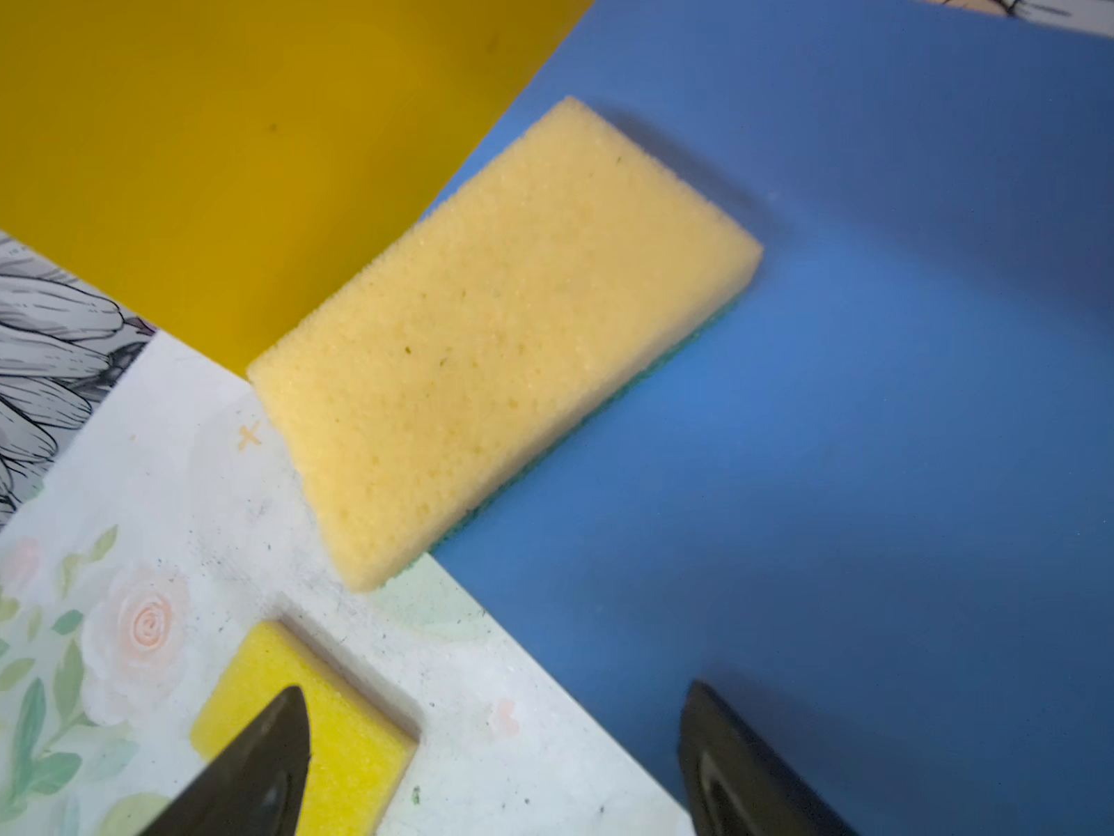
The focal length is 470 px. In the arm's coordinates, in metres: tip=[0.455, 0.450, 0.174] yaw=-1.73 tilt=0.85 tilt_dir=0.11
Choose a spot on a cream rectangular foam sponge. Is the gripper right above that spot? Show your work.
Cream rectangular foam sponge: at (573, 262)
Spot straight below the gripper: (508, 698)
Offset right in the image ≈ 0.024 m
Offset up in the image ≈ 0.093 m
Image right, in the arm's axes = (cos(yaw), sin(yaw)) = (cos(-1.73), sin(-1.73)) = (-0.159, -0.987)
Image up, in the arm's axes = (-sin(yaw), cos(yaw)) = (0.987, -0.159)
Move = offset right × image right + offset up × image up = 0.024 × (-0.159, -0.987) + 0.093 × (0.987, -0.159) = (0.088, -0.038) m
Goal = tip + move = (0.455, 0.450) + (0.088, -0.038) = (0.543, 0.412) m
Distance to move = √(0.088² + (-0.038)²) = 0.096 m
Lined up (within 0.02 m)? 0.096 ≥ 0.02, so no
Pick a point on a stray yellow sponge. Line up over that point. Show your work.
Stray yellow sponge: at (360, 747)
Spot straight below the gripper: (508, 698)
Offset right in the image ≈ -0.109 m
Offset up in the image ≈ -0.040 m
Image right, in the arm's axes = (cos(yaw), sin(yaw)) = (cos(-1.73), sin(-1.73)) = (-0.159, -0.987)
Image up, in the arm's axes = (-sin(yaw), cos(yaw)) = (0.987, -0.159)
Move = offset right × image right + offset up × image up = -0.109 × (-0.159, -0.987) + (-0.040) × (0.987, -0.159) = (-0.022, 0.114) m
Goal = tip + move = (0.455, 0.450) + (-0.022, 0.114) = (0.433, 0.564) m
Distance to move = √((-0.022)² + 0.114²) = 0.116 m
Lined up before the move (within 0.02 m)? 0.116 ≥ 0.02, so no
